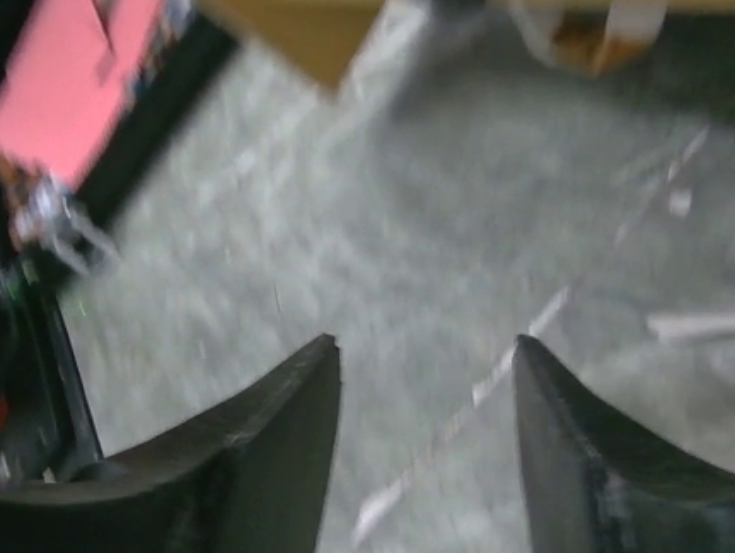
Range to the spot at pixel (87, 101), in centimetres?

about 42.1 centimeters

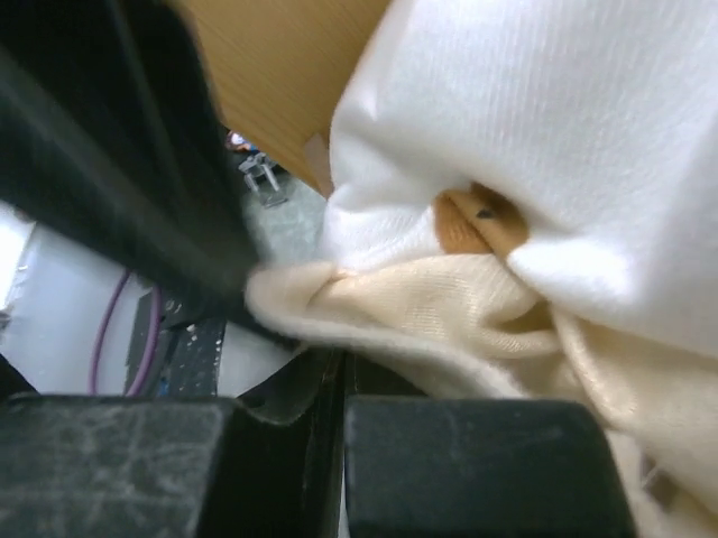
Range to the spot at pixel (72, 377), in centimetres?

about 43.4 centimeters

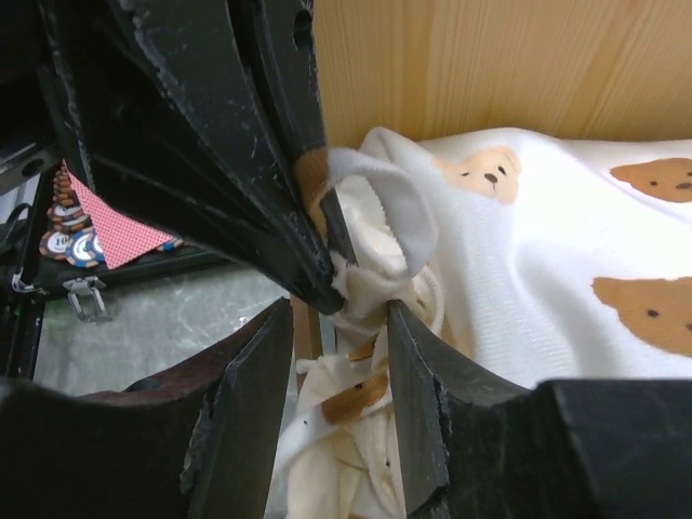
Range to the spot at pixel (424, 174), in centimetres?

about 16.5 centimeters

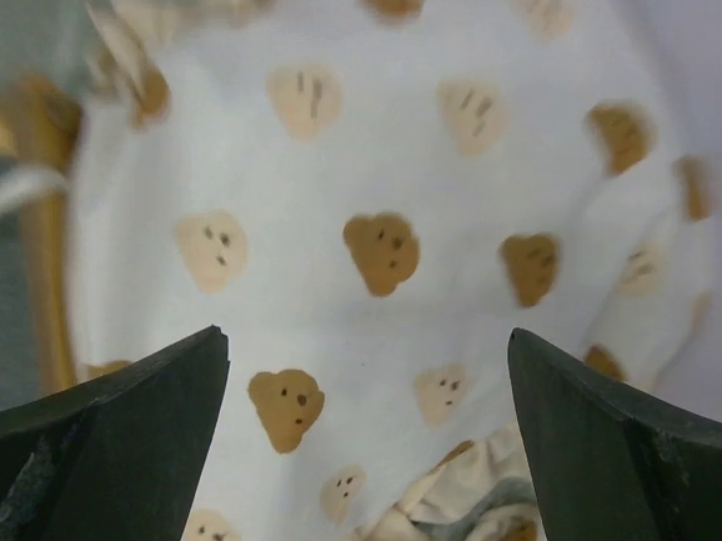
Range to the spot at pixel (95, 361), in centimetres?

about 24.0 centimeters

